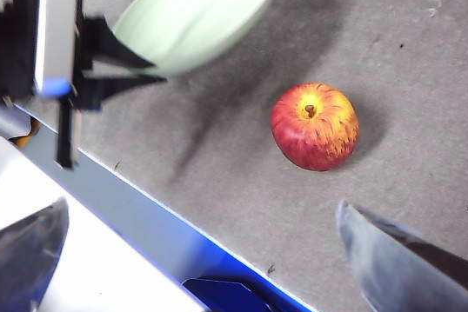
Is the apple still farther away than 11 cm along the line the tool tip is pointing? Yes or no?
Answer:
yes
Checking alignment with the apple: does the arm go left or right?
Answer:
right
